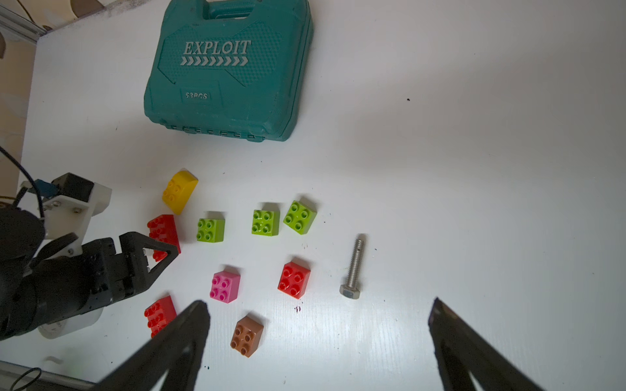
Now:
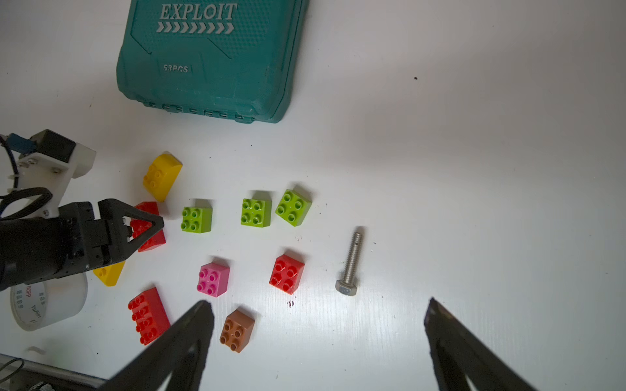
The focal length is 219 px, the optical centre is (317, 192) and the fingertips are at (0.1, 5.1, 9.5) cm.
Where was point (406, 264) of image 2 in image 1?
[406, 268]
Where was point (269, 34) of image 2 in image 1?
[278, 65]
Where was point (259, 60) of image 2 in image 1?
[270, 87]
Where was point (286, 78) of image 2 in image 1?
[293, 102]
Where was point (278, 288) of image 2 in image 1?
[286, 293]
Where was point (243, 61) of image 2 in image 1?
[256, 88]
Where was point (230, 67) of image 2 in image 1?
[244, 94]
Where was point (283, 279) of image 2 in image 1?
[290, 284]
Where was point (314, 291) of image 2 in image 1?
[319, 296]
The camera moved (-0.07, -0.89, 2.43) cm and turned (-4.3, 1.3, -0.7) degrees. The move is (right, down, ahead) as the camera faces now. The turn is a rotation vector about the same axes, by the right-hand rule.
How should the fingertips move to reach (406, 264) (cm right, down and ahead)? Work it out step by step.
In image 1: (406, 268)
Lens distortion: small
With the camera's turn undone = (406, 268) rotated by (4.3, -1.3, 0.7) degrees = (398, 250)
Disparity in y = 250 - 264 = -14 px
Pixels from centre = 250 - 192 = 58 px
Depth = (focal length * move down - pixels from centre * move ahead) / disparity = (219 * (-0.89) - 58 * 2.43) / (-14) = (-194.91 - 140.94) / (-14) = -335.85 / (-14) = 24.0 cm
Right of the camera: about 9.7 cm
Down from the camera: about 7.4 cm
From the fingertips = (right, down, depth) - fingertips = (9.7, 7.4, 24.0) - (0.1, 5.1, 9.5) = (9.6, 2.3, 14.5) cm
If I closed now, would that point be between the fingertips? no
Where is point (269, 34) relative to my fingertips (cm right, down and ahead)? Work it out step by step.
In image 1: (278, 65)
Lens distortion: small
With the camera's turn undone = (278, 65) rotated by (4.3, -1.3, 0.7) degrees = (273, 41)
Disparity in y = 41 - 34 = 7 px, too small to triangulate
Estimated depth: about 24.7 cm
Right of the camera: about -5.5 cm
Down from the camera: about -16.6 cm
From the fingertips = (right, down, depth) - fingertips = (-5.5, -16.6, 24.7) - (0.1, 5.1, 9.5) = (-5.6, -21.7, 15.2) cm
If I closed now, would that point be between the fingertips? no
